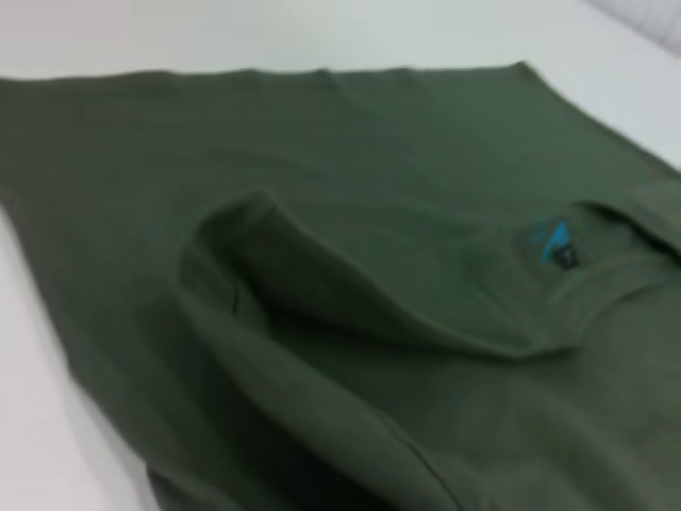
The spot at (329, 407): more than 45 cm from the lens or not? No
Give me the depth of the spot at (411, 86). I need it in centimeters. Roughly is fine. 56 cm
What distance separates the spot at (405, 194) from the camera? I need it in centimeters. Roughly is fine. 42 cm
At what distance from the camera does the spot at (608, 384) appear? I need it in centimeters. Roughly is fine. 33 cm
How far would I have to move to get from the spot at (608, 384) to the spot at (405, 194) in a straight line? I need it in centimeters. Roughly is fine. 17 cm
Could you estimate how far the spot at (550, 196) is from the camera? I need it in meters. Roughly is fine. 0.47 m
